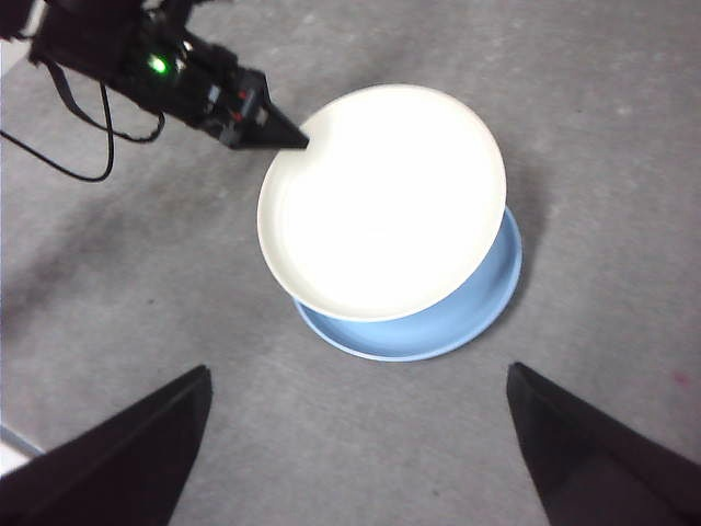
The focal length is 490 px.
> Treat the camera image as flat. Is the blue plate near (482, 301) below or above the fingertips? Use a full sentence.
In the camera image, the blue plate near (482, 301) is above the fingertips.
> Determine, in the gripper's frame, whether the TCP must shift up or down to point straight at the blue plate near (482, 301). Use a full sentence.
For pointing at the blue plate near (482, 301), the required vertical shift in the gripper's frame is down.
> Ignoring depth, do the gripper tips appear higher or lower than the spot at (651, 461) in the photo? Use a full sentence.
The gripper tips are higher in the photo.
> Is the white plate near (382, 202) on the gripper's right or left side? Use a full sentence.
Relative to the gripper, the white plate near (382, 202) is on the right.
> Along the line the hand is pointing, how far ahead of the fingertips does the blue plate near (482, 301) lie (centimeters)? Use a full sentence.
Depth-wise, along the approach, the blue plate near (482, 301) lies in front of the fingers by 26.1cm.
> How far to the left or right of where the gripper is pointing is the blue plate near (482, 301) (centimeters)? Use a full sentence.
The left/right gap between the gripper fingers and the blue plate near (482, 301) measures 10.1cm to the right.
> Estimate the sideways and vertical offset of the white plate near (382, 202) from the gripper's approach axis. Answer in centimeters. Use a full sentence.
In the gripper frame, pointing the fingers straight at the white plate near (382, 202) calls for a shift of 1.9cm to the right and 2.8cm down.
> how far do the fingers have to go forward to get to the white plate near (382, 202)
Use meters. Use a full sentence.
The approach-axis offset between the TCP and the white plate near (382, 202) is 0.288m.
